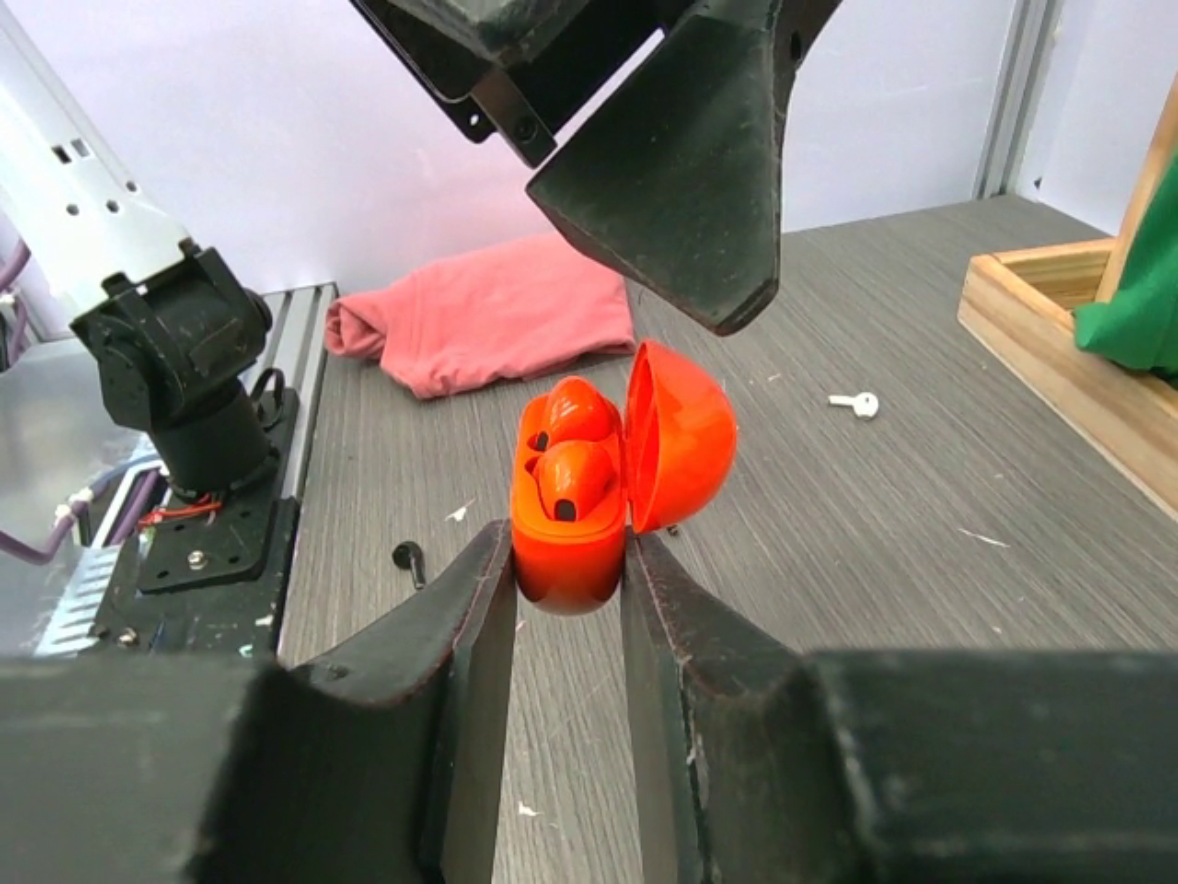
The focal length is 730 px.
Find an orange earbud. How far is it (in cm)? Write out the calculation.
Location: (575, 470)
Endpoints: (566, 440), (585, 514)
Size in the image = sqrt((585 - 566)^2 + (514 - 440)^2) = 76 px
Real size ≈ 1.4 cm
Distance = focal length * real size / size in the image = 730 * 1.4 / 76 = 13.4 cm
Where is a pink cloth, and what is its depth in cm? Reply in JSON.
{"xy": [518, 308], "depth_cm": 58.2}
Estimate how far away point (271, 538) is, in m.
0.430
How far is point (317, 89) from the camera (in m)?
0.627
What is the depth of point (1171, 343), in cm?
35.7
